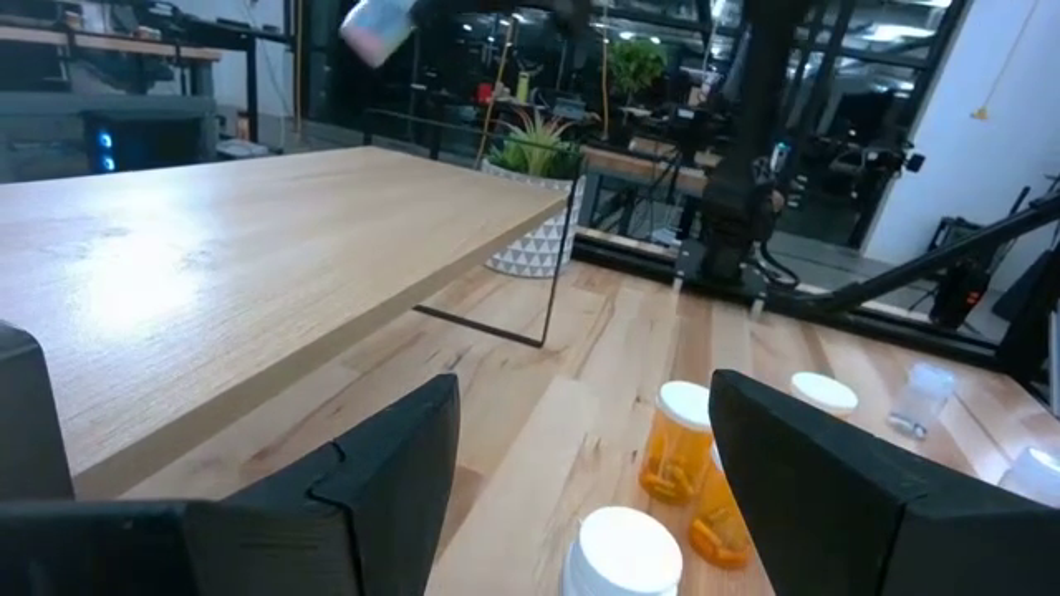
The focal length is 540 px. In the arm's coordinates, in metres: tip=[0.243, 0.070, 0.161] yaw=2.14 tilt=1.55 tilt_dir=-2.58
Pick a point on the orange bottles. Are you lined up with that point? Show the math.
Orange bottles: pixel (679, 447)
Going straight down, the gripper lands at: (556, 511)
Offset right in the image ≈ 0.102 m
Offset up in the image ≈ 0.177 m
Image right, in the arm's axes = (cos(yaw), sin(yaw)) = (cos(2.14), sin(2.14)) = (-0.539, 0.842)
Image up, in the arm's axes = (-sin(yaw), cos(yaw)) = (-0.842, -0.539)
Move = offset right × image right + offset up × image up = 0.102 × (-0.539, 0.842) + 0.177 × (-0.842, -0.539) = (-0.204, -0.010) m
Target = tip + move = (0.243, 0.070) + (-0.204, -0.010) = (0.039, 0.060) m
Distance to move = √((-0.204)² + (-0.010)²) = 0.204 m
Lined up (within 0.02 m)? 0.204 ≥ 0.02, so no
